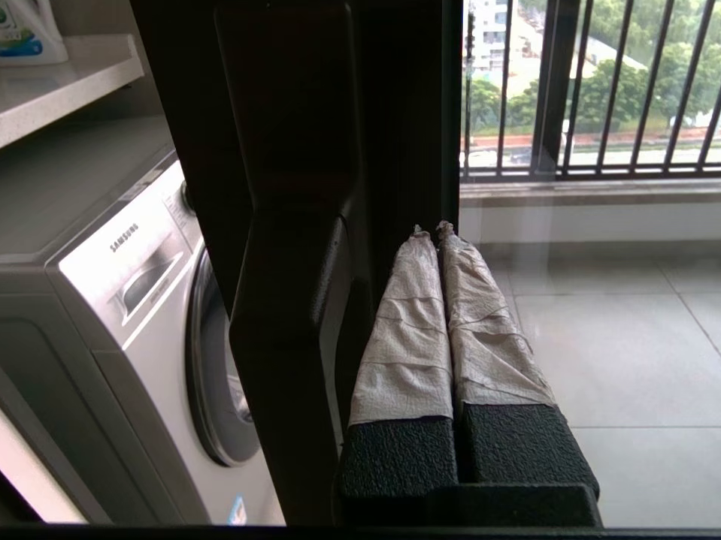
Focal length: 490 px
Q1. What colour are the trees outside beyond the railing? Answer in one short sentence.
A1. The trees are green.

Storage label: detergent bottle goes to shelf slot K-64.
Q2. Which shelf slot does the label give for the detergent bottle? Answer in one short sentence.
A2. The label gives shelf slot K-64.

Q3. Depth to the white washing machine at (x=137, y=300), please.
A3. 0.66 m.

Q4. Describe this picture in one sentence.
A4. A gripper with tape-wrapped fingertips is in front of a dark door frame, with a front-loading washing machine on the left and a tiled balcony with a railing on the right.

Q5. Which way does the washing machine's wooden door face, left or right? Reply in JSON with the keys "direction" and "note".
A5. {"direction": "right", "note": "The washing machine's door is not wooden; it is a round, dark, glassy door."}

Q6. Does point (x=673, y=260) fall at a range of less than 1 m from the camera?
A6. Nope.

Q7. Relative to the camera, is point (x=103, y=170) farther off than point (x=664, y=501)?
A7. Nope.

